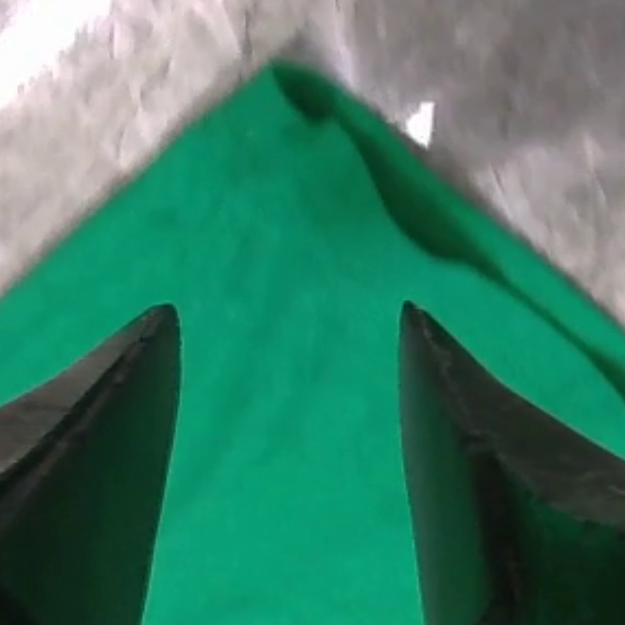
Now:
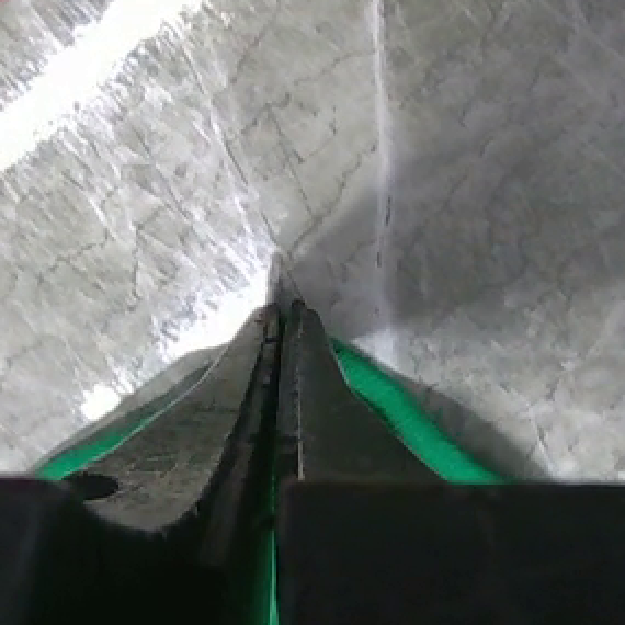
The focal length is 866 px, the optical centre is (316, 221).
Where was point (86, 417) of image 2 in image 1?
[74, 198]
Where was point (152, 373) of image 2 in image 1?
[133, 145]
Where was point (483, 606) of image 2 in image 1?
on the gripper
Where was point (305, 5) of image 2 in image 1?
out of view
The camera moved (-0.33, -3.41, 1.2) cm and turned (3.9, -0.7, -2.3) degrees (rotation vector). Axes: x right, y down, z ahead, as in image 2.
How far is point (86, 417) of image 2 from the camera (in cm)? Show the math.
Match in image 1: (74, 198)
Lens distortion: small
Without the rotation = (74, 198) rotated by (-3.9, 0.7, 2.3) degrees = (85, 247)
Disparity in y = 247 - 417 = -170 px
Pixels from centre = 247 - 221 = 26 px
Depth = (focal length * move down - pixels from centre * move ahead) / disparity = (866 * (-3.41) - 26 * 1.2) / (-170) = (-2953.06 - 31.2) / (-170) = -2984.26 / (-170) = 17.6 cm
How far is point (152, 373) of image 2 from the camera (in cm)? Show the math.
Match in image 1: (133, 145)
Lens distortion: small
Without the rotation = (133, 145) rotated by (-3.9, 0.7, 2.3) degrees = (147, 197)
Disparity in y = 197 - 373 = -176 px
Pixels from centre = 197 - 221 = -24 px
Depth = (focal length * move down - pixels from centre * move ahead) / disparity = (866 * (-3.41) - (-24) * 1.2) / (-176) = (-2953.06 - (-28.8)) / (-176) = -2924.26 / (-176) = 16.6 cm
